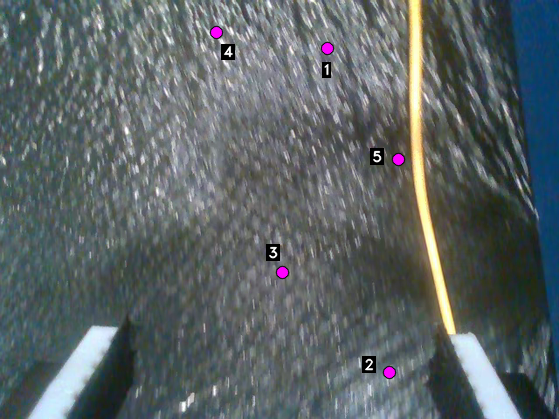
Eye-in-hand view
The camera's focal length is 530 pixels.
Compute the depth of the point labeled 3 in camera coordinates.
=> About 32.7 centimeters.
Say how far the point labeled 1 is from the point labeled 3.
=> About 14.2 centimeters.
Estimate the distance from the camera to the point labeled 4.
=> About 32.9 centimeters.
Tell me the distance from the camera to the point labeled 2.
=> About 32.6 centimeters.
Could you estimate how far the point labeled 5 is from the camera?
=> About 33.1 centimeters.
